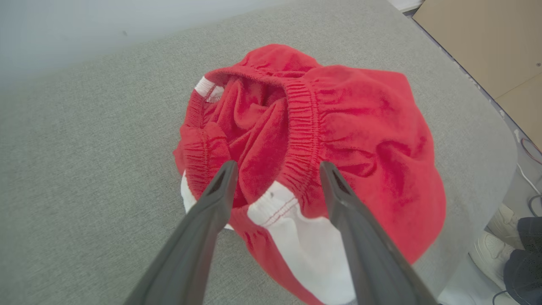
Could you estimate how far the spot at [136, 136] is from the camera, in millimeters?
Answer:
210 mm
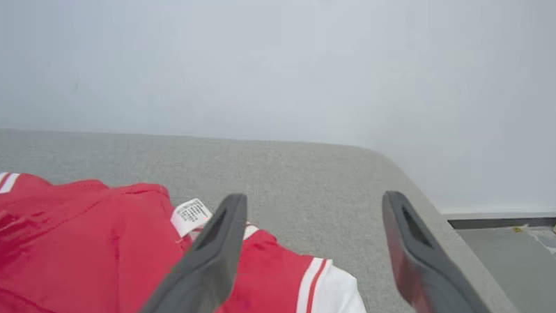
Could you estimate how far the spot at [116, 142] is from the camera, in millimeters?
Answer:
448 mm
